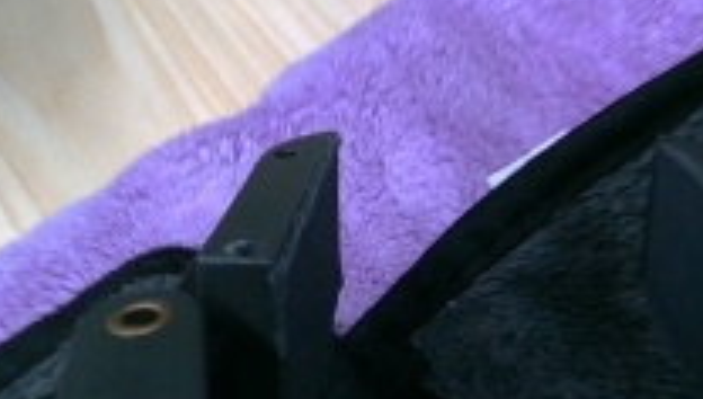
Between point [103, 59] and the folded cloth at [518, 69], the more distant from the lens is point [103, 59].
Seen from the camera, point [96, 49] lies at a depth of 192 millimeters.
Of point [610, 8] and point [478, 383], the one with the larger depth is point [610, 8].
